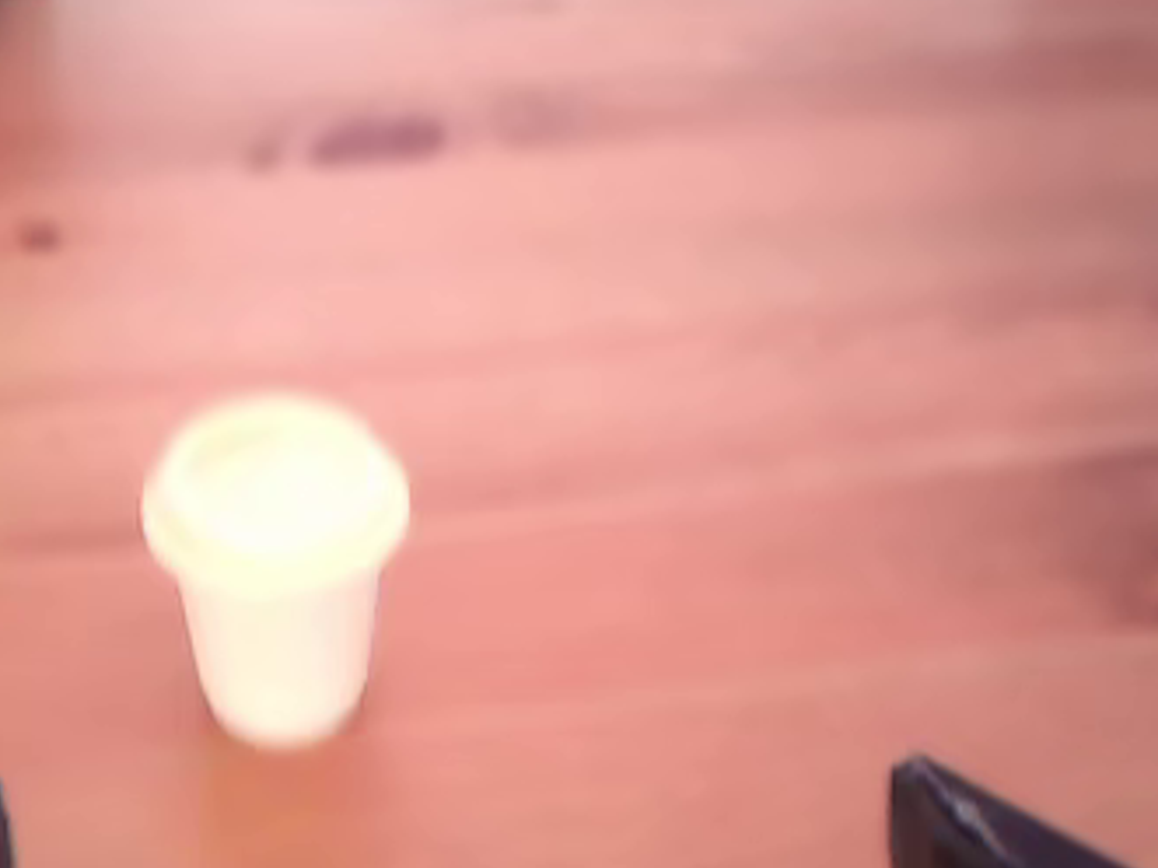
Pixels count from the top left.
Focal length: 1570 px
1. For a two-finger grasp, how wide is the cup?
32mm
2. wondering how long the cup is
51mm
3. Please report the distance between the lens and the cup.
217mm
